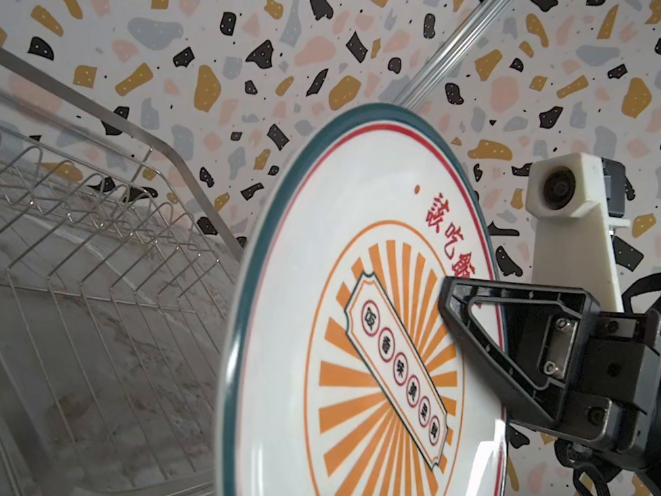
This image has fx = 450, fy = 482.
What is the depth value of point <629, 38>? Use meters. 0.765 meters
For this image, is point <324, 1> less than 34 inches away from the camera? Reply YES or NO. YES
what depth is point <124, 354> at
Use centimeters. 41.7 centimeters
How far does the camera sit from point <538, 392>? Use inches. 7.8 inches
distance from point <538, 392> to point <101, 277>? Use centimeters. 43.2 centimeters
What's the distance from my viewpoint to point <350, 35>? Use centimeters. 75.4 centimeters
